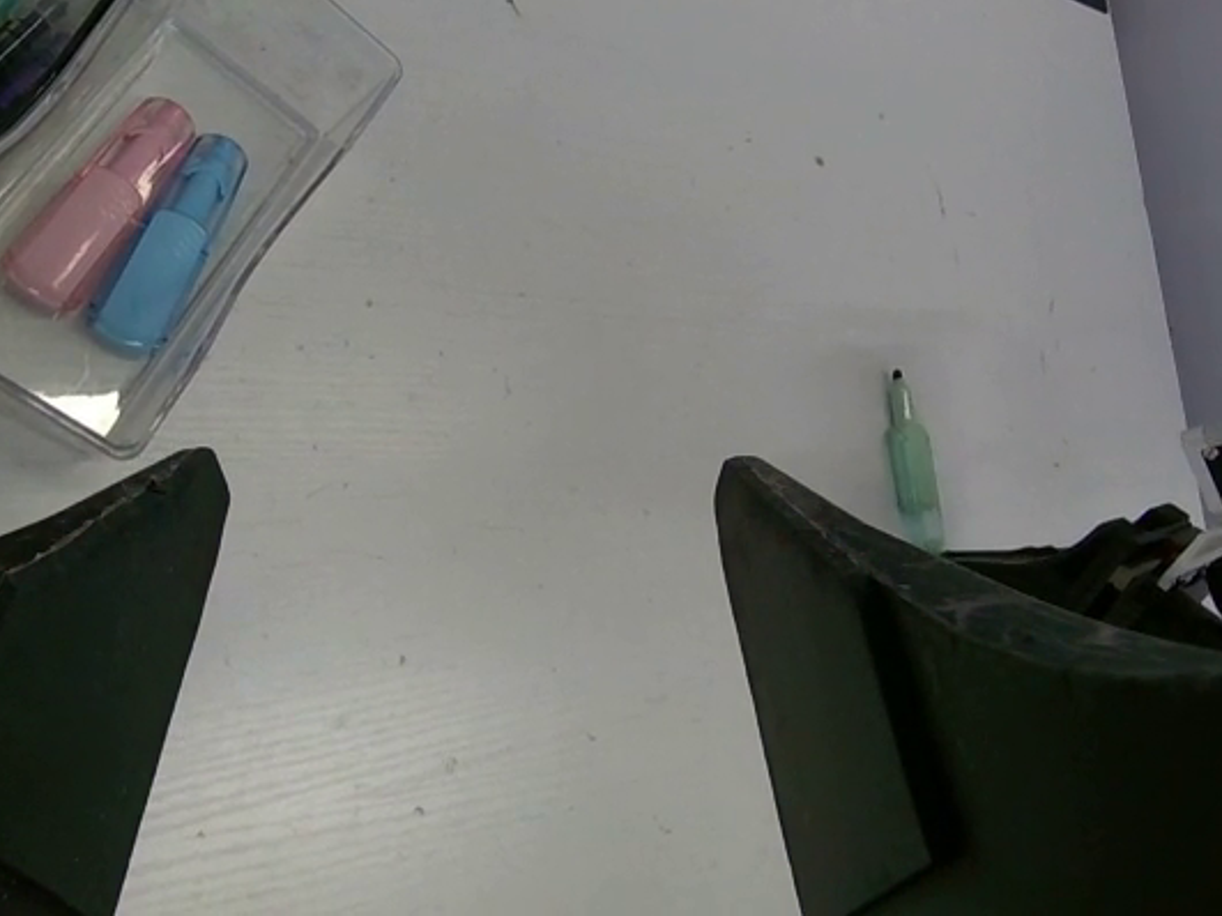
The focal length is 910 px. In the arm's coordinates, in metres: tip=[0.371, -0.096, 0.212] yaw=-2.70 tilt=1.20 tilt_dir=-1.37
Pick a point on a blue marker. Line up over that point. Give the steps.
Blue marker: pixel (139, 307)
Going straight down, the gripper lands at: (192, 536)
Offset right in the image ~ -0.027 m
Offset up in the image ~ 0.072 m
Image right, in the arm's axes = (cos(yaw), sin(yaw)) = (cos(-2.70), sin(-2.70)) = (-0.904, -0.427)
Image up, in the arm's axes = (-sin(yaw), cos(yaw)) = (0.427, -0.904)
Move = offset right * image right + offset up * image up = -0.027 * (-0.904, -0.427) + 0.072 * (0.427, -0.904) = (0.055, -0.054) m
Target = tip + move = (0.371, -0.096) + (0.055, -0.054) = (0.426, -0.150) m
Distance to move = sqrt(0.055**2 + (-0.054)**2) = 0.077 m
Lined up already (within 0.02 m)? 0.077 >= 0.02, so no
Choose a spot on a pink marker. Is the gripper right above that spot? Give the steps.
Pink marker: pixel (58, 261)
Going straight down, the gripper lands at: (192, 536)
Offset right in the image ~ -0.053 m
Offset up in the image ~ 0.084 m
Image right, in the arm's axes = (cos(yaw), sin(yaw)) = (cos(-2.70), sin(-2.70)) = (-0.904, -0.427)
Image up, in the arm's axes = (-sin(yaw), cos(yaw)) = (0.427, -0.904)
Move = offset right * image right + offset up * image up = -0.053 * (-0.904, -0.427) + 0.084 * (0.427, -0.904) = (0.084, -0.053) m
Target = tip + move = (0.371, -0.096) + (0.084, -0.053) = (0.455, -0.149) m
Distance to move = sqrt(0.084**2 + (-0.053)**2) = 0.099 m
Lined up (within 0.02 m)? 0.099 >= 0.02, so no
